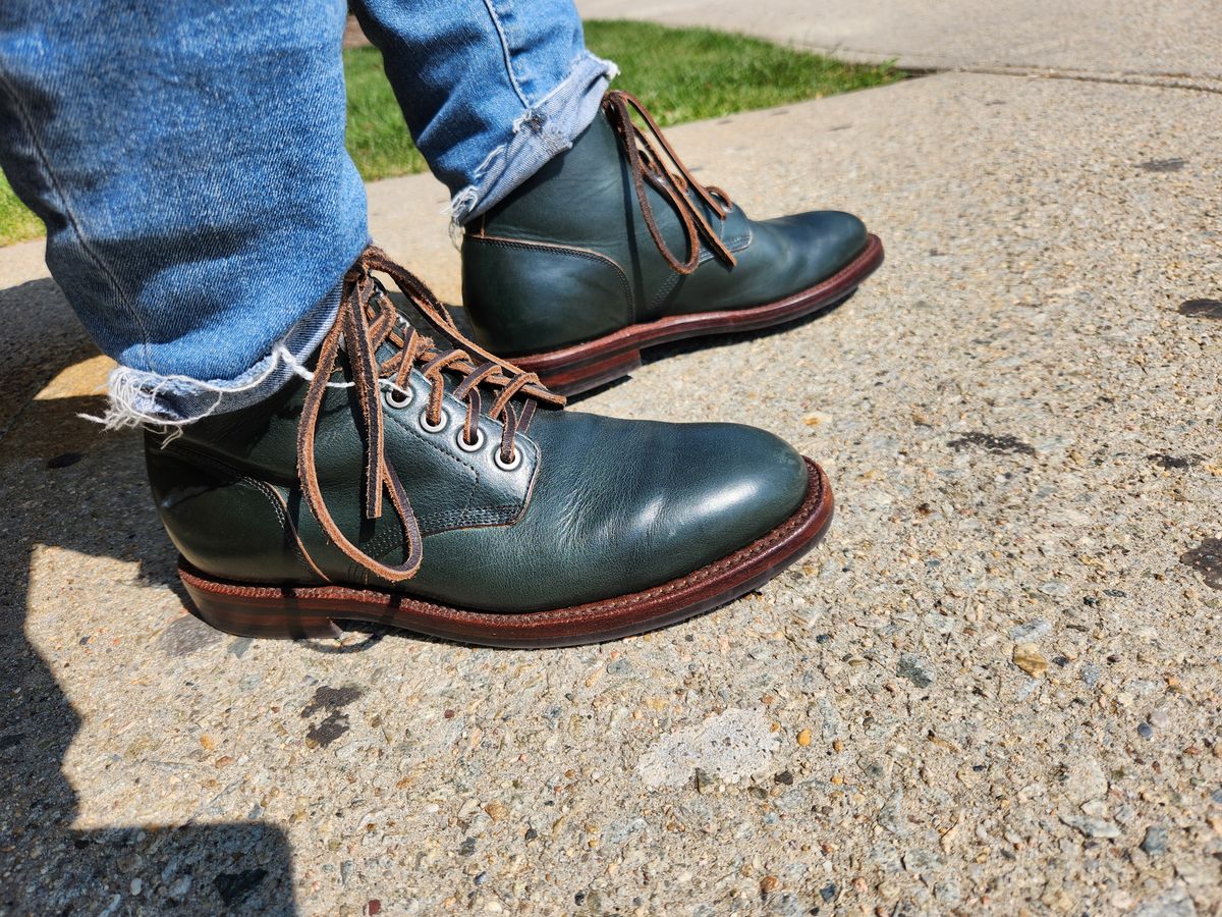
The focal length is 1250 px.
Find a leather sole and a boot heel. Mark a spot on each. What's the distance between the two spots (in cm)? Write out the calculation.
Leather sole: at (511, 625), depth ≈ 54.7 cm
Boot heel: at (256, 611), depth ≈ 57.1 cm
Difference across the image ≈ 11.9 cm
Depth difference = 57.1 − 54.7 = 2.4 cm
Straight-line distance = √(difference across the image² + depth difference²) = √(11.9² + 2.4²) = 12.1 cm
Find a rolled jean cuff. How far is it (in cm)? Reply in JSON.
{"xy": [218, 392], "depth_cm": 49.7}
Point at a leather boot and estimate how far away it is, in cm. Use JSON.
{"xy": [468, 497], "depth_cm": 54.8}
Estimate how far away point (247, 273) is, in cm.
48.3
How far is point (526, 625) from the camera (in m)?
0.55
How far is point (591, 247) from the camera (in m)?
0.72
